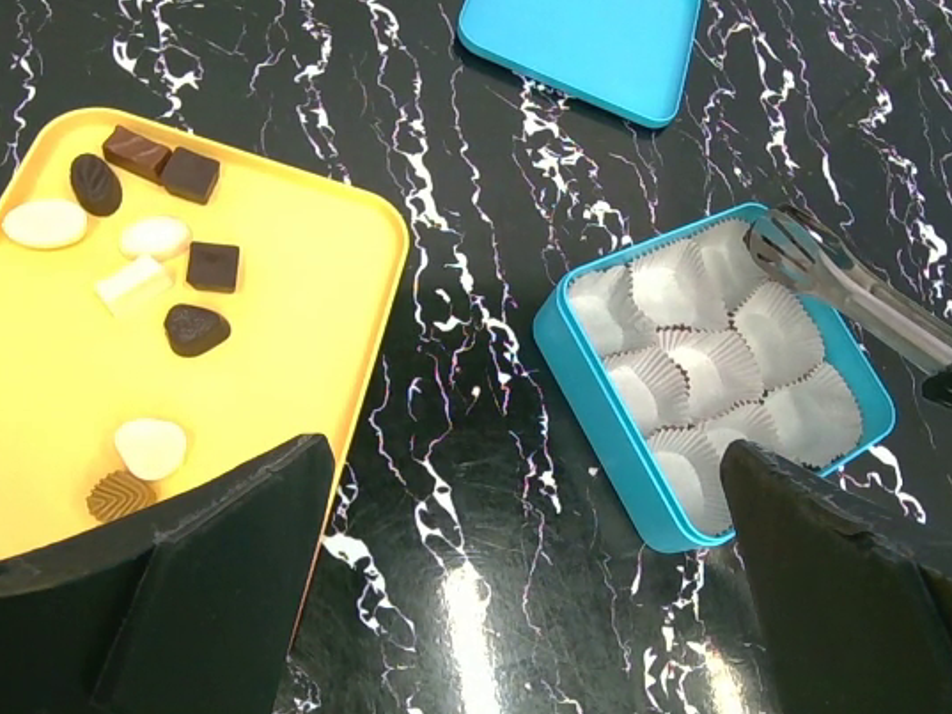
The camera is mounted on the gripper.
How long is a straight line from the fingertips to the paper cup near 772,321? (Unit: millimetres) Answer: 387 mm away.
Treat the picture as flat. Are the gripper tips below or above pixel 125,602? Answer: In the picture, the gripper tips are above pixel 125,602.
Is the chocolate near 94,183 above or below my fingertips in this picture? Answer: In the picture, the chocolate near 94,183 is above the fingertips.
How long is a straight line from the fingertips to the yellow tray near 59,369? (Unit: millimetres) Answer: 338 mm away.
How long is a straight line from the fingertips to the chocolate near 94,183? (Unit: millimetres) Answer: 374 mm away.
